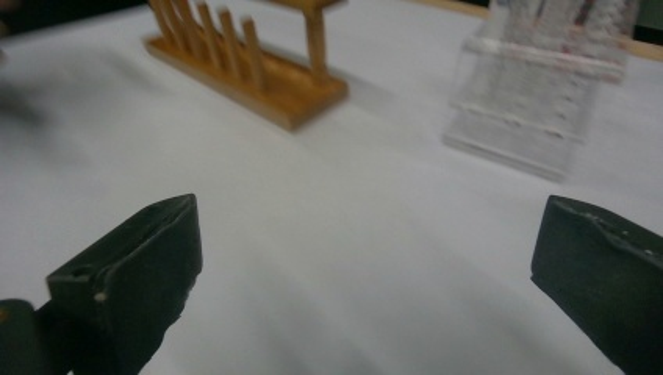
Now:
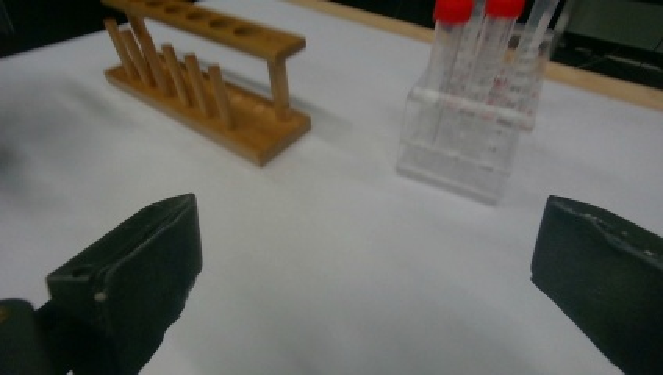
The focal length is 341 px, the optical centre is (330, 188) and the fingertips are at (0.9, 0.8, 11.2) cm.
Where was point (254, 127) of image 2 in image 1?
[287, 91]
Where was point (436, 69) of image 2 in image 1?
[496, 21]
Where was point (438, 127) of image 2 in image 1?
[497, 87]
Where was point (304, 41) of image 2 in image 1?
out of view
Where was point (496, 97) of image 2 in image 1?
[571, 49]
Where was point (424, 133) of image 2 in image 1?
[479, 95]
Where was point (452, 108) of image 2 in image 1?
[517, 58]
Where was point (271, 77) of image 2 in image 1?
[307, 33]
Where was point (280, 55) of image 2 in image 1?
[318, 5]
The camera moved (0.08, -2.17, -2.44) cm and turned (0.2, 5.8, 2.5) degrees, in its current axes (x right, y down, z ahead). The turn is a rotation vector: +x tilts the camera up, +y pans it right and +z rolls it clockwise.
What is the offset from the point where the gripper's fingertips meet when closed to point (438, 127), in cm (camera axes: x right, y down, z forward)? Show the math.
Match in image 1: (497, 87)
Lens distortion: small
Without the rotation = (497, 87) rotated by (-0.2, -5.8, -2.5) degrees = (452, 86)
Parallax in y = 86 − 127 = -41 px
Pixels from centre = 86 − 188 = -102 px
Depth = (focal length × move down − pixels from centre × move ahead) ÷ parallax = (341 × (-2.17) − (-102) × (-2.44)) ÷ (-41) = (-739.97 − 248.88) ÷ (-41) = -988.85 ÷ (-41) = 24.1 cm
Right of the camera = (x − centre x) × depth ÷ focal length = (438 − 330) × 24.1 ÷ 341 = 7.6 cm
Down from the camera = (y − centre y) × depth ÷ focal length = (127 − 188) × 24.1 ÷ 341 = -4.3 cm
From the fingertips = (right, down, depth) − fingertips = (7.6, -4.3, 24.1) − (0.9, 0.8, 11.2) = (6.7, -5.1, 12.9) cm
Between the fingers? no
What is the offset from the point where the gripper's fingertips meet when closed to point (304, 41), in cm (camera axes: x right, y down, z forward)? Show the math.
Match in image 1: out of view, so can't triangulate
Estimated depth ≈ 25.9 cm
Right of the camera = (x − centre x) × depth ÷ focal length = (304 − 330) × 25.9 ÷ 341 = -2.0 cm
Down from the camera = (y − centre y) × depth ÷ focal length = (41 − 188) × 25.9 ÷ 341 = -11.2 cm
From the fingertips = (right, down, depth) − fingertips = (-2.0, -11.2, 25.9) − (0.9, 0.8, 11.2) = (-2.9, -12.0, 14.7) cm
Between the fingers? no
